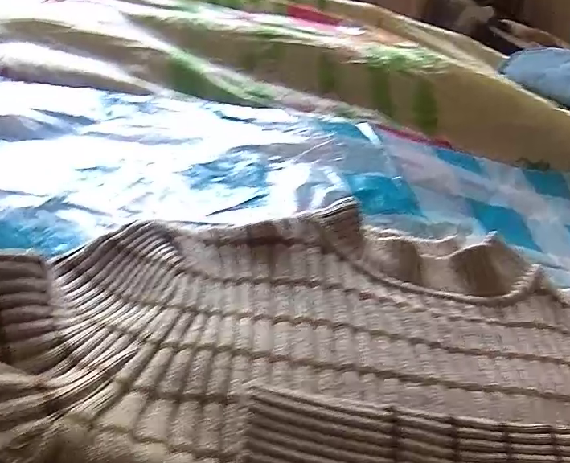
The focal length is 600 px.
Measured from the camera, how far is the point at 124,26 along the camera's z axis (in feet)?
2.008

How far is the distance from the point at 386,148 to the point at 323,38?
22.9 centimetres

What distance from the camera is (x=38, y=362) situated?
0.197 meters

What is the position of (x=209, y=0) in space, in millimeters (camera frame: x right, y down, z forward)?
(-113, -394, 955)

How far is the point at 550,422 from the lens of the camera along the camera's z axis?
0.850 feet

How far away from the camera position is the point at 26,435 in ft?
0.518

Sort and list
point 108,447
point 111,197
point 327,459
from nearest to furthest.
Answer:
point 108,447 → point 327,459 → point 111,197

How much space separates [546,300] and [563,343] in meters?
0.035

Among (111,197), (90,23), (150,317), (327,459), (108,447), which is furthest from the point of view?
(90,23)

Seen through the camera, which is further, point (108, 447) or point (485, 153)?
point (485, 153)

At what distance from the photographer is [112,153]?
393mm

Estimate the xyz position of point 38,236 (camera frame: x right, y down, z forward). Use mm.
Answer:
(-126, 0, 291)

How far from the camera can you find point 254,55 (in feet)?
2.056

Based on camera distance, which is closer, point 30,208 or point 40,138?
point 30,208

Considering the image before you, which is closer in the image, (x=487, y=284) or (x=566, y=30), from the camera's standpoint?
(x=487, y=284)

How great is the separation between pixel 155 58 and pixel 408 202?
288mm

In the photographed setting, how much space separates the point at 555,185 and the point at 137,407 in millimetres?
508

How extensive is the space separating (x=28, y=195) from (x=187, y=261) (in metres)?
0.107

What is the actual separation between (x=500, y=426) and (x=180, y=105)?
36.0cm

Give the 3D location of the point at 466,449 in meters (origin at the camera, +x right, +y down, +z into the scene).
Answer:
(0.076, 0.085, 0.225)

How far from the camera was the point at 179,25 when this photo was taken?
2.120 feet

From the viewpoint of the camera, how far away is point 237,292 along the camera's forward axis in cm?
28.5

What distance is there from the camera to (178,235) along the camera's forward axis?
303mm
